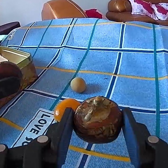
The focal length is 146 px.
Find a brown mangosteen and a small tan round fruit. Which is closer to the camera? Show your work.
Brown mangosteen: pixel (97, 120), depth ≈ 10.1 cm
Small tan round fruit: pixel (78, 84), depth ≈ 23.6 cm
Comparison: 10.1 < 23.6
Closer: brown mangosteen
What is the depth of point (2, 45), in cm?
44.9
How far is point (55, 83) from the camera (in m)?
0.267
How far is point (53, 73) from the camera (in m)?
0.294
